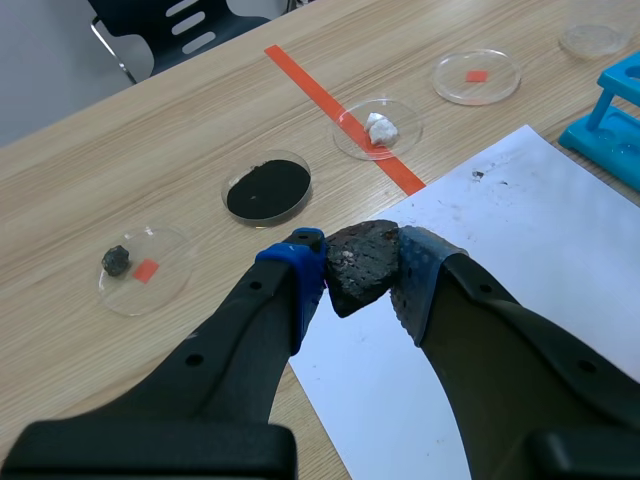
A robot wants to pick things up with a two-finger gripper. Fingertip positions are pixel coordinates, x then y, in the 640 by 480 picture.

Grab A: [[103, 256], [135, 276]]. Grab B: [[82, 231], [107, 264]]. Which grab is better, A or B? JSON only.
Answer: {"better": "A", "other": "finger_hits_object"}

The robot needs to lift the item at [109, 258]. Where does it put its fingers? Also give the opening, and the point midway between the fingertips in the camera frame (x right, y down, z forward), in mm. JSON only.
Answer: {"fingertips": [[103, 249], [136, 283]], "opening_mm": 61, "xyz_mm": [-188, 17, 360]}

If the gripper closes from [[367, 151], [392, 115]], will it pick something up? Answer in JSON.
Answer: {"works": true}

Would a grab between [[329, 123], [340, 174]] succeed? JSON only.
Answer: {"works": false, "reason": "misses"}

